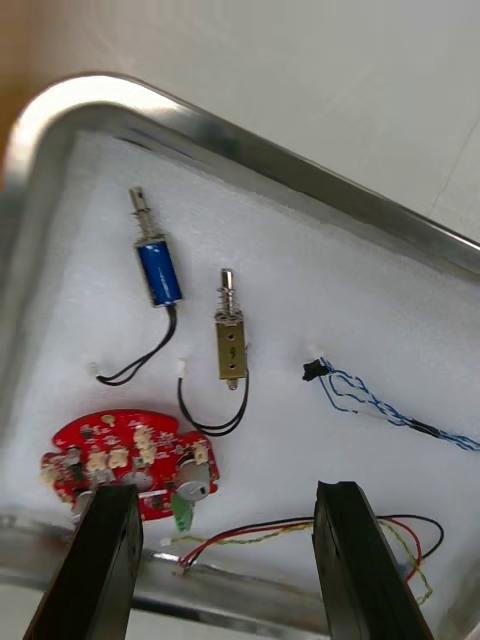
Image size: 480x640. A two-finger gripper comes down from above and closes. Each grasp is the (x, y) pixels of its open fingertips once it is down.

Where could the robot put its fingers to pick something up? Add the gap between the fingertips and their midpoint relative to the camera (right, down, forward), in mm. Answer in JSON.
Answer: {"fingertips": [[194, 349], [263, 345]], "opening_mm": 35, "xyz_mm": [-1, 19, 200]}

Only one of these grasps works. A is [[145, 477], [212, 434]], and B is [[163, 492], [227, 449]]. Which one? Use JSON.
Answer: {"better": "B", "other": "slips"}

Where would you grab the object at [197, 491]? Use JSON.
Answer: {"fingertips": [[155, 472], [234, 471]]}

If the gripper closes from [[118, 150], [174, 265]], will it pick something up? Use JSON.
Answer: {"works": false, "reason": "finger_hits_object"}

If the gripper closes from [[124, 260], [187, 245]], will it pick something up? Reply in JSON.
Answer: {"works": true}

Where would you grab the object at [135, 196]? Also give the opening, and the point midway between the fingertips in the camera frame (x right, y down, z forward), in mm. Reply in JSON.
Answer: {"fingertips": [[120, 279], [204, 275]], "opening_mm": 39, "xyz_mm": [-32, -15, 185]}

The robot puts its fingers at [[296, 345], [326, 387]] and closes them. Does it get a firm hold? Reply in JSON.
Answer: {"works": true}

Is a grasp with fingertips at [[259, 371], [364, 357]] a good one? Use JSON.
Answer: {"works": true}

